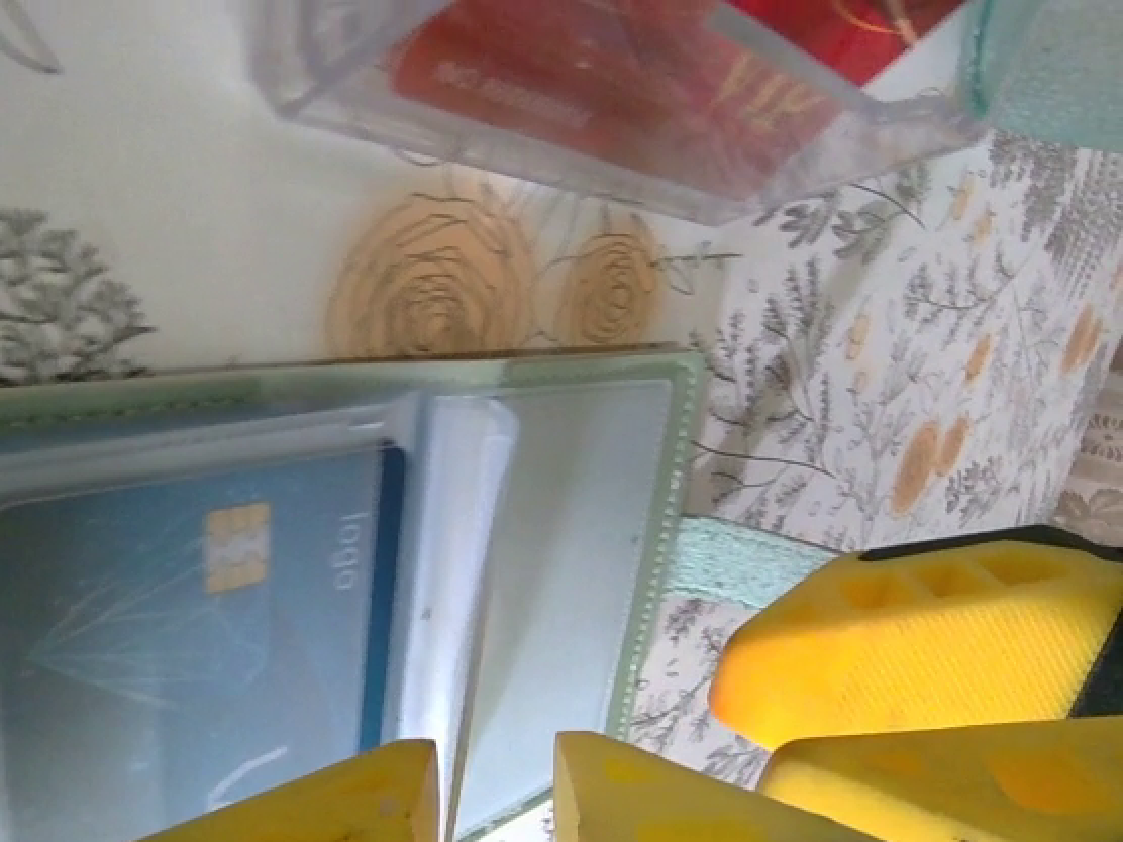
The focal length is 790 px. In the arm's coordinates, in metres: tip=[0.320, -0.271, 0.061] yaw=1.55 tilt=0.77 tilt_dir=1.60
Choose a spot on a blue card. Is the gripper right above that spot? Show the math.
Blue card: pixel (184, 606)
Going straight down, the gripper lands at: (342, 659)
Error right in the picture ≈ -0.021 m
Error up in the picture ≈ 0.020 m
Picture right, in the arm's axes = (cos(yaw), sin(yaw)) = (cos(1.55), sin(1.55)) = (0.021, 1.000)
Picture up, in the arm's axes = (-sin(yaw), cos(yaw)) = (-1.000, 0.021)
Move = error right · picture right + error up · picture up = -0.021 · (0.021, 1.000) + 0.020 · (-1.000, 0.021) = (-0.020, -0.021) m
Target = tip + move = (0.320, -0.271) + (-0.020, -0.021) = (0.300, -0.292) m
Distance to move = √((-0.020)² + (-0.021)²) = 0.029 m
Lined up (within 0.02 m)? 0.029 ≥ 0.02, so no
